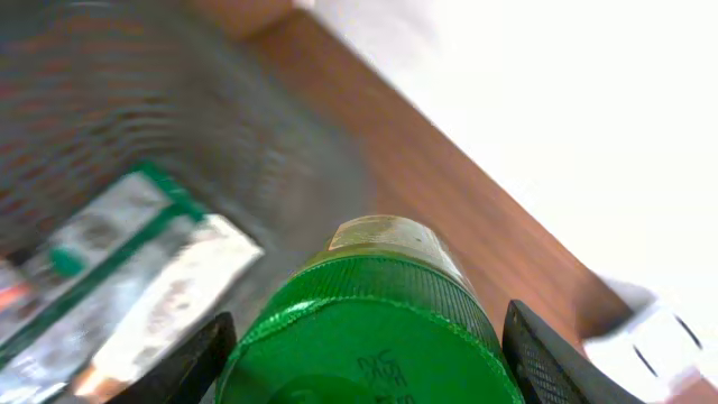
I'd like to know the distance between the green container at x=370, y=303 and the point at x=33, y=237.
Approximately 47.9 cm
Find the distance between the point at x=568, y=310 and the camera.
Approximately 59.0 cm
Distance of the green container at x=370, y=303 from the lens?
Approximately 6.5 cm
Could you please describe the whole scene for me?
A black gripper holds a rounded object with a shiny green top in the foreground. Behind it, out of focus, a grey basket with openings in its side holds some packaged-looking items, next to a brown surface. The upper right is bright white, and a small white object sits near the lower right edge.
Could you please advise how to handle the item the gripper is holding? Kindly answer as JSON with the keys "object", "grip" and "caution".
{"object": "rounded item with a green top", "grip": "keep the fingers on opposite sides with steady, gentle pressure", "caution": "its smooth surface may slip, so move slowly and avoid squeezing too hard"}
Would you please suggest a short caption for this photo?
Gripper holding a green-topped item beside a basket
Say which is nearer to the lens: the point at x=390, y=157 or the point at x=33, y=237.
The point at x=33, y=237
